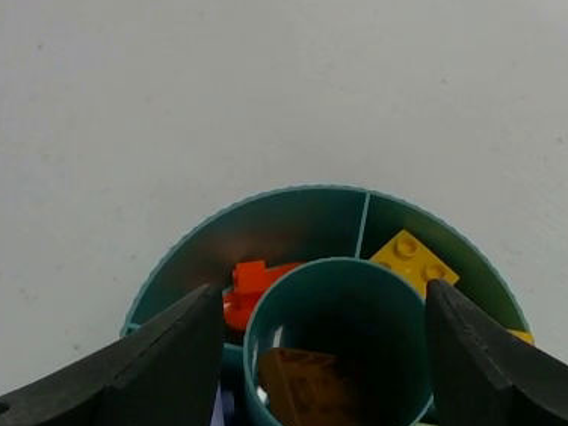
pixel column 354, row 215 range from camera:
24.7 centimeters
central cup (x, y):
column 346, row 310
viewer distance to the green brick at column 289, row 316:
Not in frame
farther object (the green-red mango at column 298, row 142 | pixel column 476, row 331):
Not in the image
